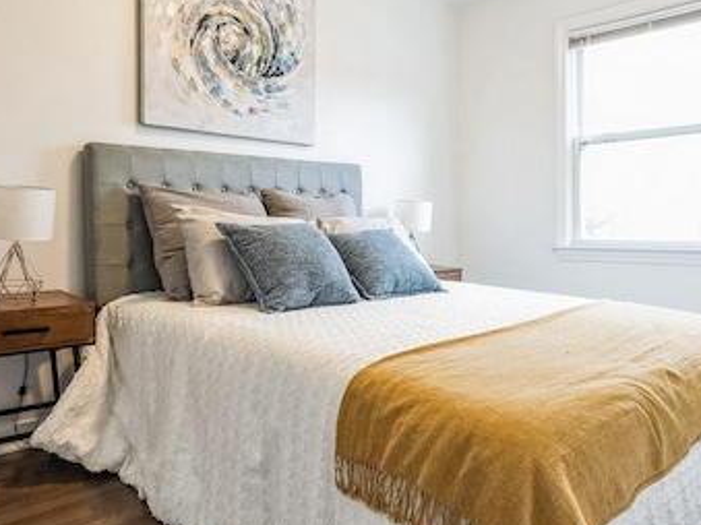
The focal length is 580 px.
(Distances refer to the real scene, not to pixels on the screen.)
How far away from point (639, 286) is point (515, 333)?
213cm

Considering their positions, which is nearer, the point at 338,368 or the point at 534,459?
the point at 534,459

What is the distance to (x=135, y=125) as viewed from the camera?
2814 mm

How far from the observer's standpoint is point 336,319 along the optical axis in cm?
202

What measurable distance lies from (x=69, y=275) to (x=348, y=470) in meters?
1.87

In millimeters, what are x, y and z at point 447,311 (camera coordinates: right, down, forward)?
(370, 179, 2194)

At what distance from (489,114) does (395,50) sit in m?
0.85

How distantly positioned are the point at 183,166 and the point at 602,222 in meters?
2.62

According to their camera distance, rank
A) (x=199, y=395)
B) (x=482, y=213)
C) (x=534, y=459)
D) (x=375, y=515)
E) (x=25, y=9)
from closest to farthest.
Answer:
(x=534, y=459) < (x=375, y=515) < (x=199, y=395) < (x=25, y=9) < (x=482, y=213)

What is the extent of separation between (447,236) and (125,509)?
3.01m

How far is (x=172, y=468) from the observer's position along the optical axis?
197 cm

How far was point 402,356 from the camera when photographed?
1508 mm

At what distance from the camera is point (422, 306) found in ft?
7.49

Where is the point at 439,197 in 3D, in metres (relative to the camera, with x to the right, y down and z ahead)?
(0.68, -0.50, 4.37)

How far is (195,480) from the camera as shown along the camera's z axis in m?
1.90

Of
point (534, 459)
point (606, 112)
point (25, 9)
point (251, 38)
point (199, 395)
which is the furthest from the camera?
point (606, 112)

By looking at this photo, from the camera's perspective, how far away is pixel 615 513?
1195 mm

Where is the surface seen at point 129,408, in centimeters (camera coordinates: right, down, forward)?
(-84, 55, 230)

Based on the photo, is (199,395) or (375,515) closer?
(375,515)

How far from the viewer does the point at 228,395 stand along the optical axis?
69.8 inches

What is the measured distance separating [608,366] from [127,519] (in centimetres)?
160

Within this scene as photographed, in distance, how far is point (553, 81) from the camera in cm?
381

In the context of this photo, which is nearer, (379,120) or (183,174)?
(183,174)
